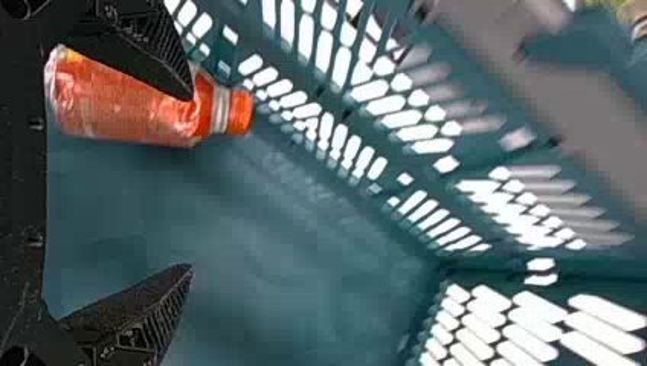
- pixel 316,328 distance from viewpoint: 304 millimeters
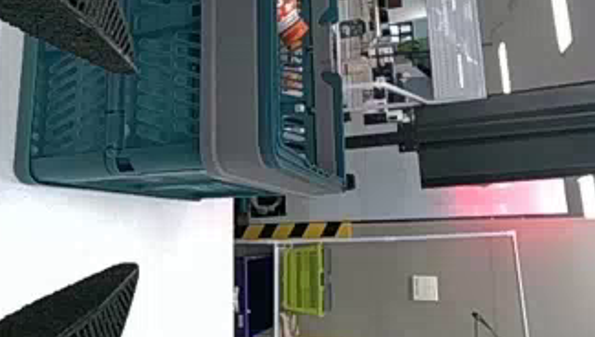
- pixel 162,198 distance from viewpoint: 531 millimeters
